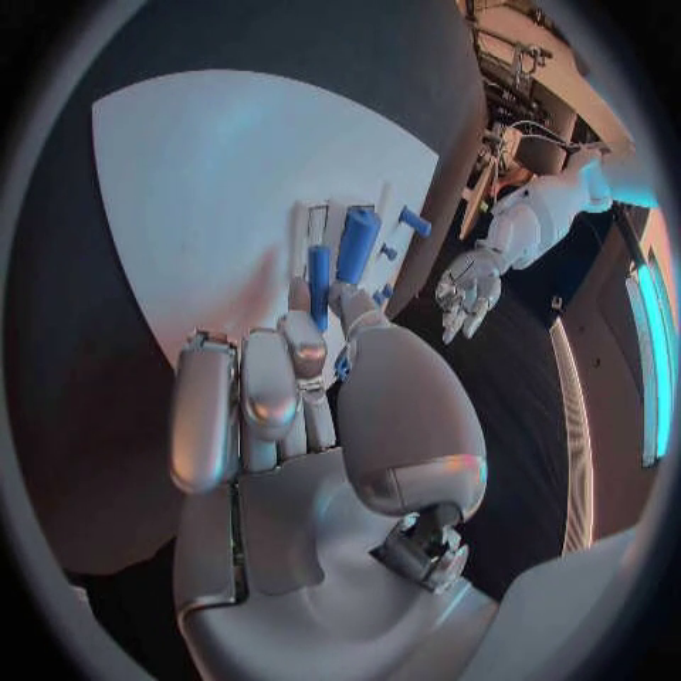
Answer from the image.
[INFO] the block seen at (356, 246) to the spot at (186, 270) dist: 13.1 cm
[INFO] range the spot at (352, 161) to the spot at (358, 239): 5.8 cm
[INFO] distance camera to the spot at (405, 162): 19.1 cm
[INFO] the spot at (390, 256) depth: 24.5 cm
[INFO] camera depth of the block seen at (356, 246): 15.9 cm
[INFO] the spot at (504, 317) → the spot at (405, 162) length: 193.9 cm
